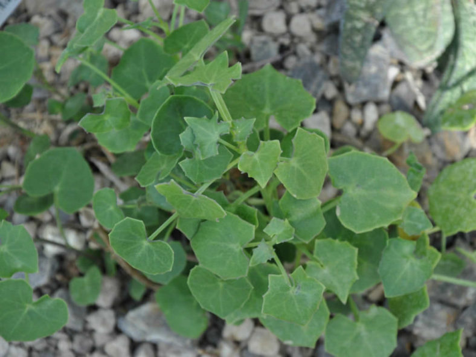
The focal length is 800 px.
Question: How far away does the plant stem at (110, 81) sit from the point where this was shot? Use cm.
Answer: approx. 46.9cm

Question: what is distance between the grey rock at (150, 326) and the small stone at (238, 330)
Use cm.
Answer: approx. 5.9cm

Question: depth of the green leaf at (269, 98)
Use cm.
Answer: approx. 47.0cm

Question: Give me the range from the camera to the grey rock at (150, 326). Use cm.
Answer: approx. 52.8cm

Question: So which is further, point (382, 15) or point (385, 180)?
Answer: point (382, 15)

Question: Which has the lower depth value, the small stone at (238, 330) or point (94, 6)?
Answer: point (94, 6)

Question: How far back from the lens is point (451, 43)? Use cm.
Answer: approx. 54.5cm

